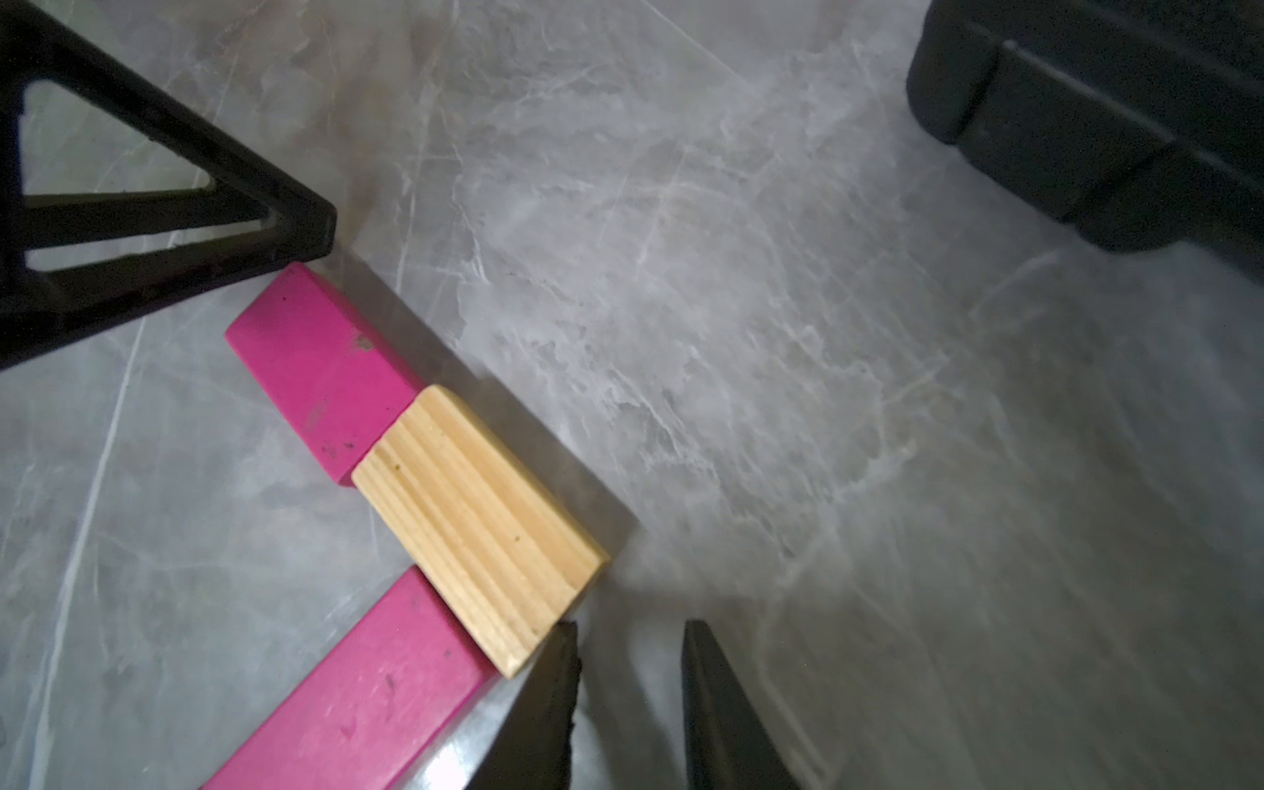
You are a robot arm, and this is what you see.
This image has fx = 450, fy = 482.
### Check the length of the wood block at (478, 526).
Measured end to end, the wood block at (478, 526) is approximately 5.9 cm.

